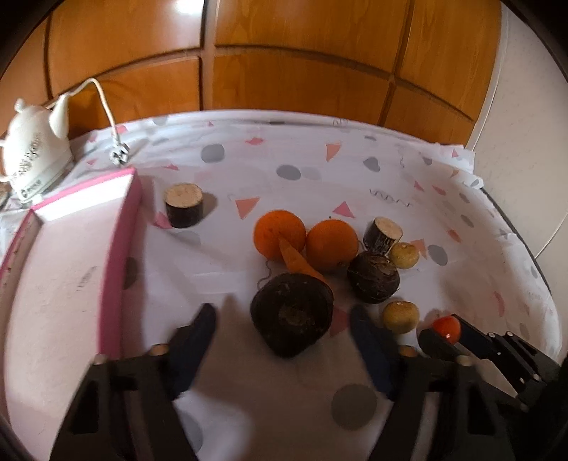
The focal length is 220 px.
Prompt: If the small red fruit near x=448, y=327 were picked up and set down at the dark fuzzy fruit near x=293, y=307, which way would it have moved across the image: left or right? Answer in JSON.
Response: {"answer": "left"}

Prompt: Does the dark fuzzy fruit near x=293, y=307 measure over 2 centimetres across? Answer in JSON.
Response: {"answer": true}

